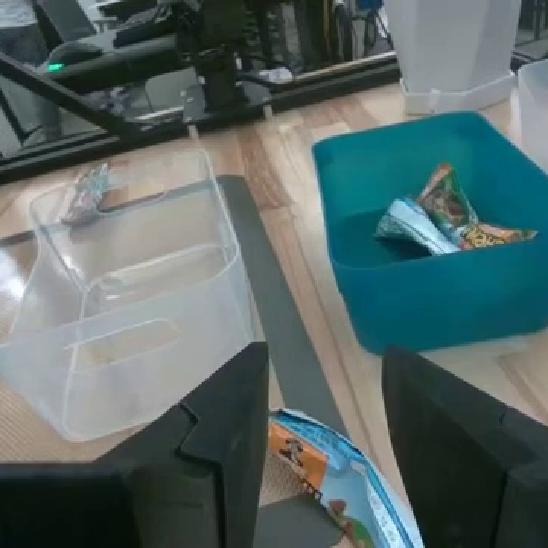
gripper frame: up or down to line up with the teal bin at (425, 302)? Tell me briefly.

It's down in the gripper's frame.

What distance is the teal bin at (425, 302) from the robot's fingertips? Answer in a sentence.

Measured from the fingertips, the teal bin at (425, 302) is 15.5 centimetres away.

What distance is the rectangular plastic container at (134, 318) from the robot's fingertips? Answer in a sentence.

Measured from the fingertips, the rectangular plastic container at (134, 318) is 14.2 centimetres away.

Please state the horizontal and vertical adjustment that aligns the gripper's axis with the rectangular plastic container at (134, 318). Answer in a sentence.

It's 7.8 centimetres to the left and 4.3 centimetres down in the gripper's frame.

